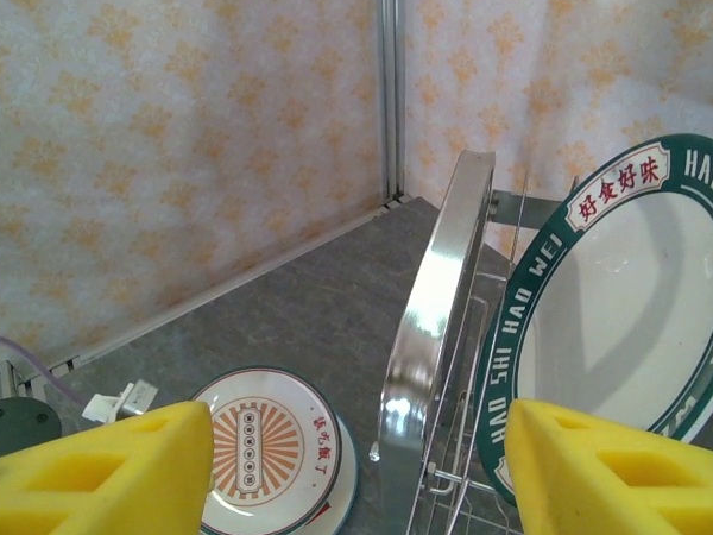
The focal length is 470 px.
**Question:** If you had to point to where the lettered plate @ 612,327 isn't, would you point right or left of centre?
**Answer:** Left.

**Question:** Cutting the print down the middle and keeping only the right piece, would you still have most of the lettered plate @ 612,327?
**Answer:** Yes.

